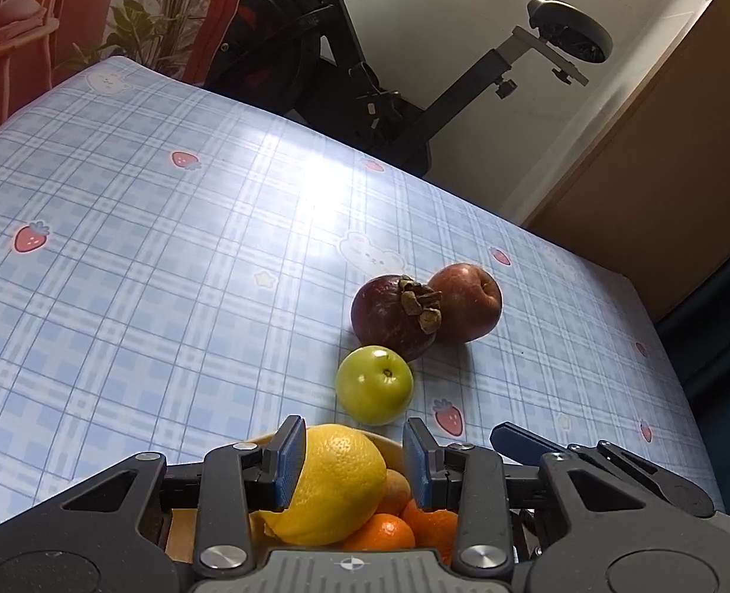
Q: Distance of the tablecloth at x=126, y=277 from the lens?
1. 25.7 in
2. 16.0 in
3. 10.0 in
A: 3
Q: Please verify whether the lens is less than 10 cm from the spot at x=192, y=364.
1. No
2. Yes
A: 1
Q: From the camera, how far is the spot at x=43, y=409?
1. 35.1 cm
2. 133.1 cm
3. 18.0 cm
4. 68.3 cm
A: 3
